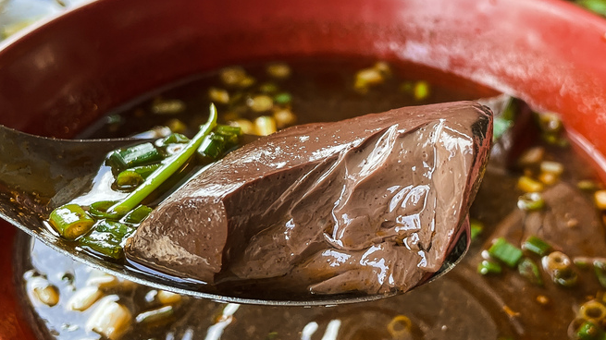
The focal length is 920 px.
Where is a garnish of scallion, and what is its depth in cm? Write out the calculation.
Pixel: (166, 168)
Edge pixels: (118, 214), (216, 119)
Span in the image = √((216 − 118)² + (214 − 119)²) = 136 px
True span ≈ 2.2 cm
Depth = focal length × true span / span in the image = 920 × 2.2 / 136 = 14.9 cm
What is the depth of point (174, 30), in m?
0.185
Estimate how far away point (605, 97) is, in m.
0.171
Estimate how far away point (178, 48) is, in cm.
18.7
